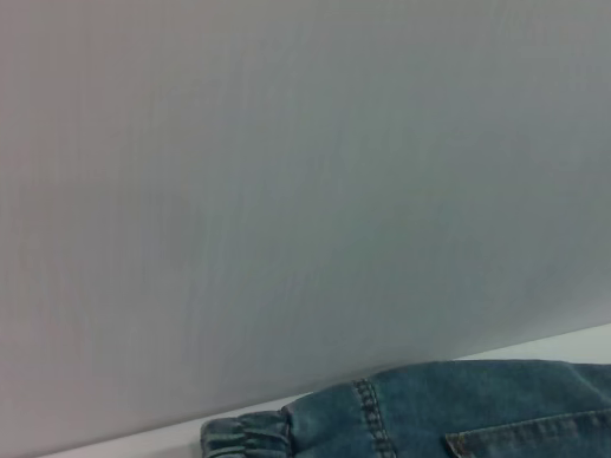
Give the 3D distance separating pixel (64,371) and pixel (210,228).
Somewhere around 9.6 centimeters.
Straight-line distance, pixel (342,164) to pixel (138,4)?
Estimated: 11.0 centimeters.
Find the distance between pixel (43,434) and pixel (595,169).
The distance is about 30.0 centimeters.
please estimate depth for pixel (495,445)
Estimated at 38.6 centimeters.
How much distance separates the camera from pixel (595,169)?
Around 36.7 centimeters.
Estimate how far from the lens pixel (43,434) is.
Estimated at 34.3 centimeters.
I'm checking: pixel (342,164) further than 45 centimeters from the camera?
No
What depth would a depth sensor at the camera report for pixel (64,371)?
32.4 centimeters, roughly.
